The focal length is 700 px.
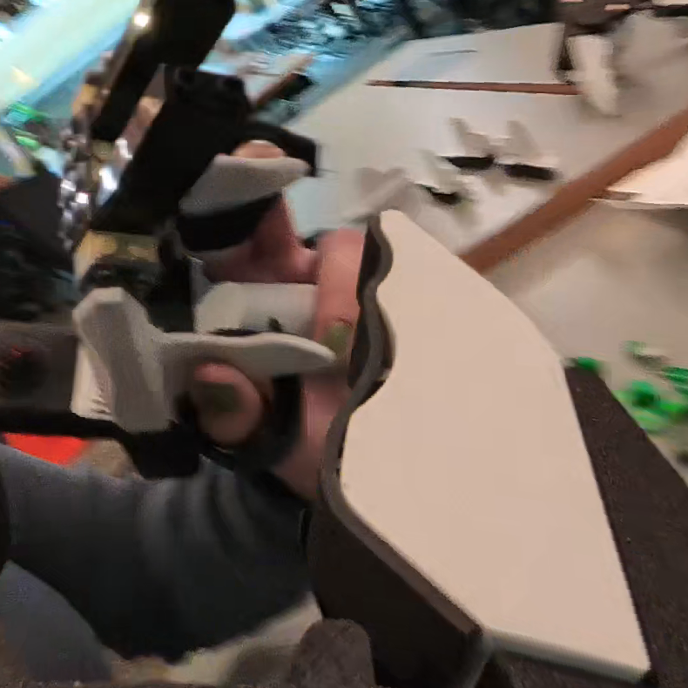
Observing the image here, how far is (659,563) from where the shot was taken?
0.078 meters

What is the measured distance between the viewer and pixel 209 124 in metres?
0.130

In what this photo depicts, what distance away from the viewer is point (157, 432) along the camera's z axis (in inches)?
7.57

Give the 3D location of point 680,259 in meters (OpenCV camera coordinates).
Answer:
(0.221, -0.066, 0.569)

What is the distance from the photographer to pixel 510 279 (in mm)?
660

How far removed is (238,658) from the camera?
45.7 cm

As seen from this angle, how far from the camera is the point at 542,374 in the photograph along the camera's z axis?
9.7 cm

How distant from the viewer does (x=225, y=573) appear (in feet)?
1.247

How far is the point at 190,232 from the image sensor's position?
0.226 m

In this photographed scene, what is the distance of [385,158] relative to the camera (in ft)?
3.458

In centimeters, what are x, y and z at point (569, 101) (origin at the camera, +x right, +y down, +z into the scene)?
(23.4, -27.7, 84.6)
